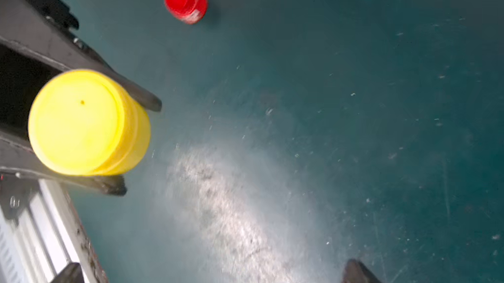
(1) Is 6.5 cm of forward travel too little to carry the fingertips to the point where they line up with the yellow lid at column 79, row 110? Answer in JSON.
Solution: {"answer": false}
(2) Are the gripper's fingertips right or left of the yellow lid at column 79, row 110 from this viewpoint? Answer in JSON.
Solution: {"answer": "right"}
